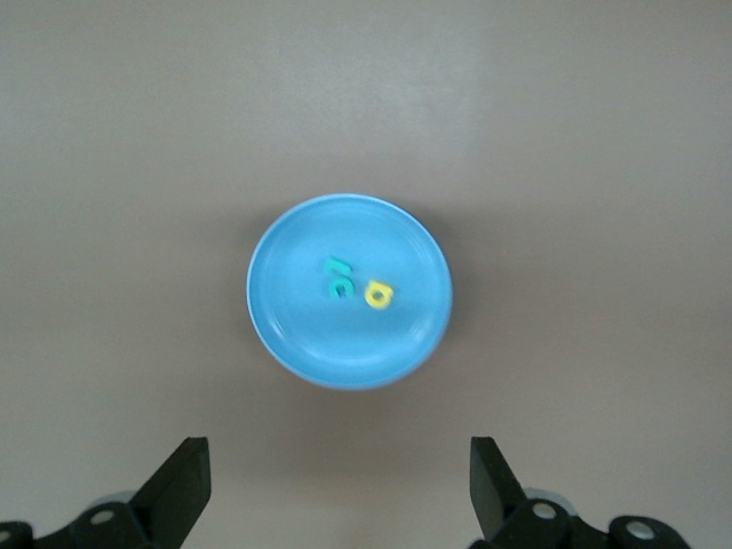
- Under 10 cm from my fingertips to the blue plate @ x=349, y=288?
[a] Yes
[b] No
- b
